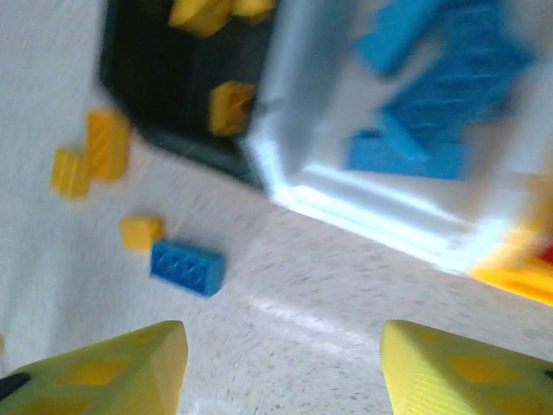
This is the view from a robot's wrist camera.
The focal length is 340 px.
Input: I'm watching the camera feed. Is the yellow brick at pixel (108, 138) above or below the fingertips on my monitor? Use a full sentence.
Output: The yellow brick at pixel (108, 138) appears above the fingertips in the picture.
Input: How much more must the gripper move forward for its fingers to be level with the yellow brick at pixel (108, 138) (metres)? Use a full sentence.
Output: The approach depth from the fingertips to the yellow brick at pixel (108, 138) is about 0.227 metres.
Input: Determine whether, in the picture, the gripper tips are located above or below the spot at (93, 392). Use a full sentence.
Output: In the picture, the gripper tips are above the spot at (93, 392).
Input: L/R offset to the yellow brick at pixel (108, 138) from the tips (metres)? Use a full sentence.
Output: The left/right displacement of the yellow brick at pixel (108, 138) relative to the tool tip is 0.153 metres to the left.
